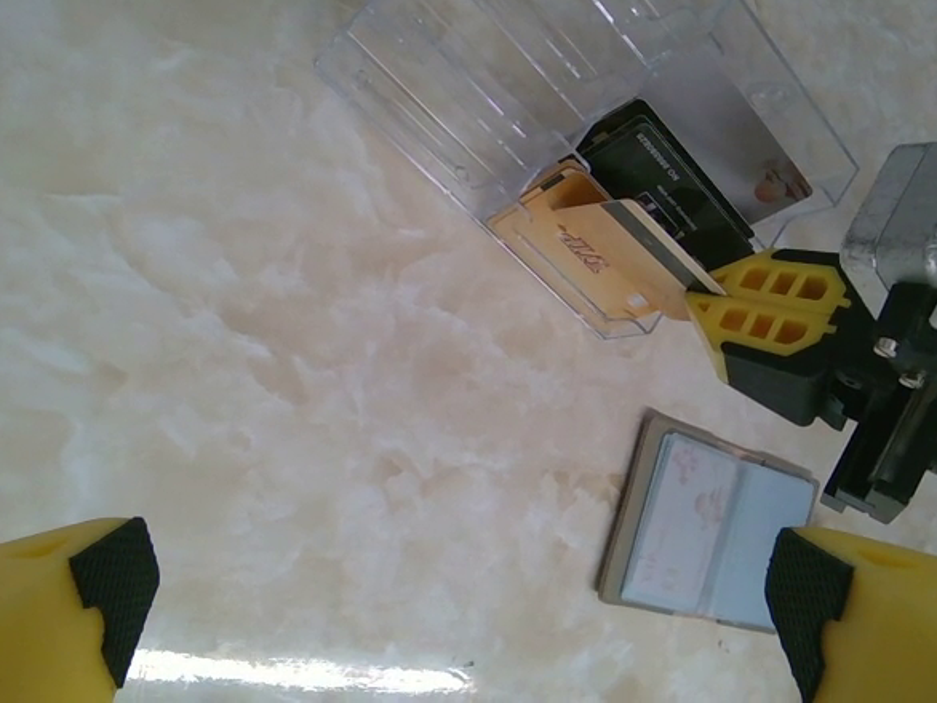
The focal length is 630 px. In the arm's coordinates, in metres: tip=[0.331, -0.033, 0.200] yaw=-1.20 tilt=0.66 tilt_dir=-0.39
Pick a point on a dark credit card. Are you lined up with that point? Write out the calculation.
Dark credit card: pixel (638, 160)
Going straight down, the gripper lands at: (247, 409)
Error right in the image ≈ 0.150 m
Error up in the image ≈ 0.107 m
Image right, in the arm's axes = (cos(yaw), sin(yaw)) = (cos(-1.20), sin(-1.20)) = (0.362, -0.932)
Image up, in the arm's axes = (-sin(yaw), cos(yaw)) = (0.932, 0.362)
Move = error right × image right + error up × image up = 0.150 × (0.362, -0.932) + 0.107 × (0.932, 0.362) = (0.154, -0.101) m
Target = tip + move = (0.331, -0.033) + (0.154, -0.101) = (0.485, -0.134) m
Distance to move = √(0.154² + (-0.101)²) = 0.184 m
Lined up (within 0.02 m)? 0.184 ≥ 0.02, so no
